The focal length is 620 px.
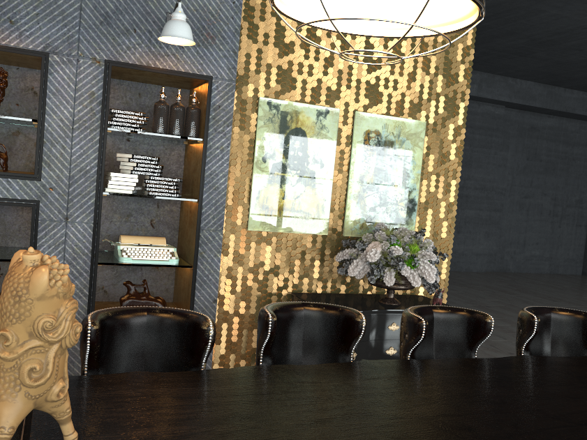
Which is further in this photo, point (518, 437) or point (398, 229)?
point (398, 229)

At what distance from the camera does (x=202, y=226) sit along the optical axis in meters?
4.63

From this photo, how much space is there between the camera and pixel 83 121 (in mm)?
4271

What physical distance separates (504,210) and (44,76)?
40.0 ft

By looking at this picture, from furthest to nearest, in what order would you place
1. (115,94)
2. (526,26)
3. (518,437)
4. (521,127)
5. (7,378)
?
1. (521,127)
2. (526,26)
3. (115,94)
4. (518,437)
5. (7,378)

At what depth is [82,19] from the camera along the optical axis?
4208 mm

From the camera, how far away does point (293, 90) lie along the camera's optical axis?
5.07 m

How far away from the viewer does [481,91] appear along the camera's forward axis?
42.7 feet

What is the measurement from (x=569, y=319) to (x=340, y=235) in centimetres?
232

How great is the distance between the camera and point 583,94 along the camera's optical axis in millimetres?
14031

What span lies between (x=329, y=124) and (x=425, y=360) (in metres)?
2.86

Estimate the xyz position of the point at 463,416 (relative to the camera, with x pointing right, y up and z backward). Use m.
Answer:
(0.57, -0.66, -2.07)

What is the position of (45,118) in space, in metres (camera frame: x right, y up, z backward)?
(-1.65, 0.68, -4.18)

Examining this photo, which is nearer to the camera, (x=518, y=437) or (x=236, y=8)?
(x=518, y=437)

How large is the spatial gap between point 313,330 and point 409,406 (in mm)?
815

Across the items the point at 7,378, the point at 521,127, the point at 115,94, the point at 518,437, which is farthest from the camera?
the point at 521,127

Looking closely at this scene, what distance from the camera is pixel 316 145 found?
516 centimetres

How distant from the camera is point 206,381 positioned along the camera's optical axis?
7.20ft

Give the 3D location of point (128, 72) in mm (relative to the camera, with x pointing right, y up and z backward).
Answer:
(-1174, 1055, -4459)

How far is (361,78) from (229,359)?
261 cm

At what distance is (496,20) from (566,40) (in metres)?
1.55

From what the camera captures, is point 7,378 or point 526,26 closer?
point 7,378

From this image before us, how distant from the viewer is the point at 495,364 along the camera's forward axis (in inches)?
109
